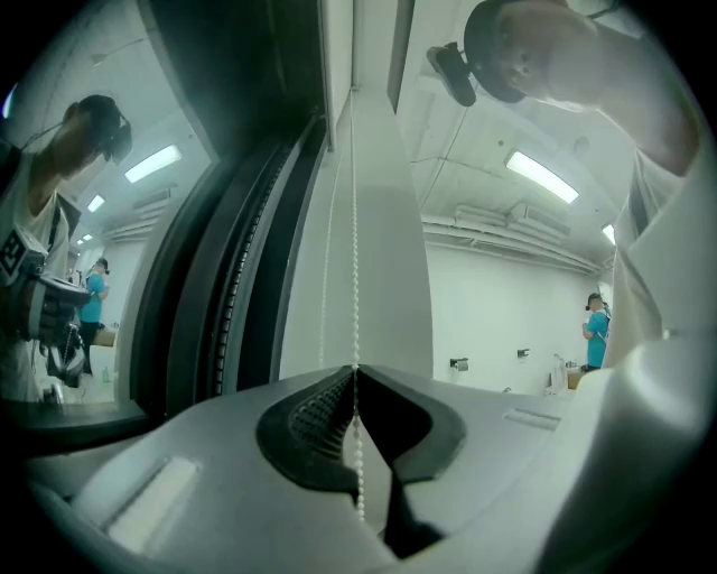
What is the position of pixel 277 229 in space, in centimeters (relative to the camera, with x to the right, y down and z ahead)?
(-12.9, -9.1, 25.3)

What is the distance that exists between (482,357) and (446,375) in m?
0.552

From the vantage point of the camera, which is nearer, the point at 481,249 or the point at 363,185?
the point at 363,185

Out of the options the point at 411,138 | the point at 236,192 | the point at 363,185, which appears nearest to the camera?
the point at 236,192

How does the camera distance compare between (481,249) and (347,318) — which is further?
(481,249)

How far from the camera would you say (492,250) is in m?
2.120

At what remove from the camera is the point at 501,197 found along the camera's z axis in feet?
5.144

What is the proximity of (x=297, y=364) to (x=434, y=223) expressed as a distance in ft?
6.541

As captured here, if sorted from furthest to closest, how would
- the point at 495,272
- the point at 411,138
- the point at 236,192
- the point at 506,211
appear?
1. the point at 495,272
2. the point at 506,211
3. the point at 411,138
4. the point at 236,192

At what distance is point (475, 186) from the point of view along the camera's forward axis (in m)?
1.529

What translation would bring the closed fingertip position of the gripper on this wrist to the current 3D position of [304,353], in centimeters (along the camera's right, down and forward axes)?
(-8.5, 4.7, 12.2)

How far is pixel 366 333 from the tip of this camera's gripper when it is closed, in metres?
0.135

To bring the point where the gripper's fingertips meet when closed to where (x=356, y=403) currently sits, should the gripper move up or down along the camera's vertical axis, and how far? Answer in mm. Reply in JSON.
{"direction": "down", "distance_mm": 24}

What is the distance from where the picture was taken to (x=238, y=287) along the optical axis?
6.95 inches

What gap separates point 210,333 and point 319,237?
0.226 metres

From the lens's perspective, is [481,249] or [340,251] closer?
[340,251]

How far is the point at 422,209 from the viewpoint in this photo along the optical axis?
2007 millimetres

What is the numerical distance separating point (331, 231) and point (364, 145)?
333mm

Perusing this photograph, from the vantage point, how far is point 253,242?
201 mm

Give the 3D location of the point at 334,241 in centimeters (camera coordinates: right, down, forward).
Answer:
(-4.0, -7.7, 29.4)

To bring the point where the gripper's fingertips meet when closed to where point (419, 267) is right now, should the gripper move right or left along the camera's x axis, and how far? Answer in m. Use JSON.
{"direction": "right", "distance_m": 0.100}

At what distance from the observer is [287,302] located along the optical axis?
24.7 cm

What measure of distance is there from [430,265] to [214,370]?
2275mm

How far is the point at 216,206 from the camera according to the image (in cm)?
20.4

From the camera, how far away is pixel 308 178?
0.977 ft

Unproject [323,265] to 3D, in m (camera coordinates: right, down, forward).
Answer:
(-0.056, -0.033, 0.279)

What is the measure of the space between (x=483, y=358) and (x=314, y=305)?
2.386 m
